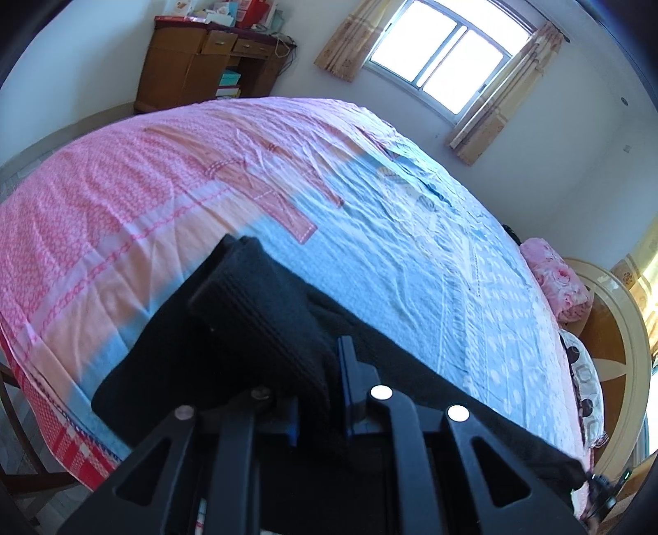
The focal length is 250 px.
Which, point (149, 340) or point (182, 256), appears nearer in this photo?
point (149, 340)

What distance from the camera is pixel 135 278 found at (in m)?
0.135

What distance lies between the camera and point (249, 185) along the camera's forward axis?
25.1 centimetres

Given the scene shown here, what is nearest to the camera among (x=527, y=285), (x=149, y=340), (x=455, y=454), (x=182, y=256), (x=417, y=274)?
(x=455, y=454)

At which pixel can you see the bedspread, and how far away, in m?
(391, 264), 0.322 m

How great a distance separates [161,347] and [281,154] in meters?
0.301

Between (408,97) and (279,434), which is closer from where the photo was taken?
(279,434)

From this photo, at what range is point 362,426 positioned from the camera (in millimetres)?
67

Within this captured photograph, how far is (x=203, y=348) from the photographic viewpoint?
0.411ft

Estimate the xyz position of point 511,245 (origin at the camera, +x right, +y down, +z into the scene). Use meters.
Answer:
(0.988, -0.187, 1.028)

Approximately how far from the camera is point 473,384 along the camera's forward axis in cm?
27.1

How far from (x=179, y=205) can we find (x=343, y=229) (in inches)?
7.51

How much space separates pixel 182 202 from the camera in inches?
7.50

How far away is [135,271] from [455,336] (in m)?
0.364

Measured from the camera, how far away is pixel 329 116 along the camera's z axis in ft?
1.786

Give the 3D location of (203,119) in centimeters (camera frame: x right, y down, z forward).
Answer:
(-17.4, -23.9, 28.5)

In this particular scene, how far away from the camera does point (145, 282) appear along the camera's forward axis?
13.8cm

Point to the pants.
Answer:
[263,321]

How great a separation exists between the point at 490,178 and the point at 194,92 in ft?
7.768
